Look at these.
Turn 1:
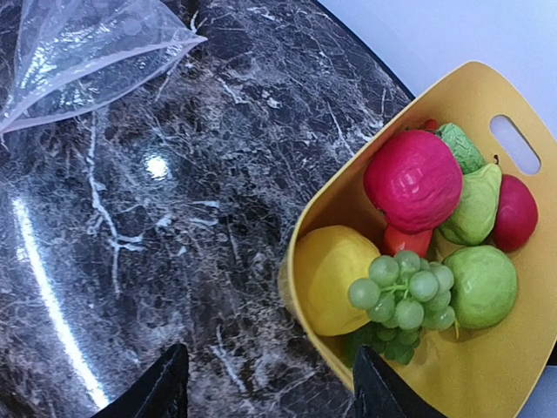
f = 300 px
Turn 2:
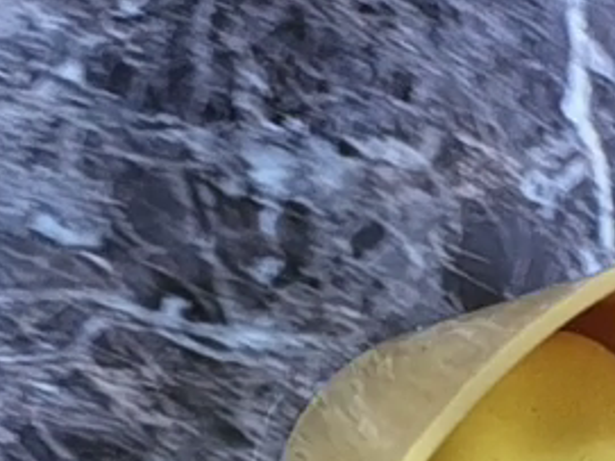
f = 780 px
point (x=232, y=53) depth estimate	18 cm
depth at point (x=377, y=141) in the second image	19 cm
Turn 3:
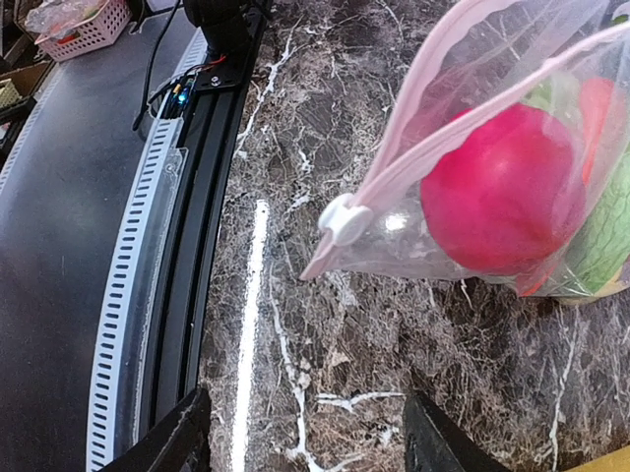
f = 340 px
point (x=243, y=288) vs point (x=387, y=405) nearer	Point (x=387, y=405)
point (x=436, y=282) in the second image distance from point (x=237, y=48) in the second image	7 cm
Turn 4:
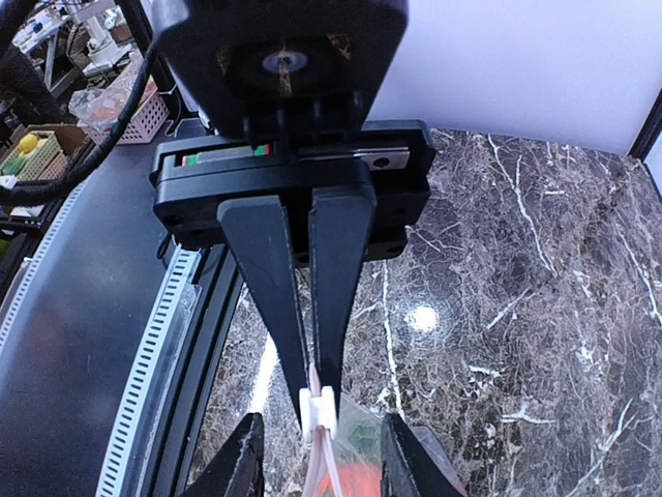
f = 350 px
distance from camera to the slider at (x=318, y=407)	10 cm
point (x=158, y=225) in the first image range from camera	25 cm
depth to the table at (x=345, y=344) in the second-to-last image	27 cm
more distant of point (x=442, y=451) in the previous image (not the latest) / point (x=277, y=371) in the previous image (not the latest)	Point (x=277, y=371) in the previous image (not the latest)
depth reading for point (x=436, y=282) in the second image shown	18 cm
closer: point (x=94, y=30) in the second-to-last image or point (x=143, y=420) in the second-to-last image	Point (x=143, y=420) in the second-to-last image
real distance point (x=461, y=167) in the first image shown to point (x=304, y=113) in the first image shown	17 cm
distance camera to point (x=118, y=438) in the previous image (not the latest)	26 cm
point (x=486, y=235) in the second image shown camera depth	19 cm
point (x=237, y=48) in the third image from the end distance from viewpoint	18 cm
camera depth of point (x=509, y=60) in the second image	19 cm
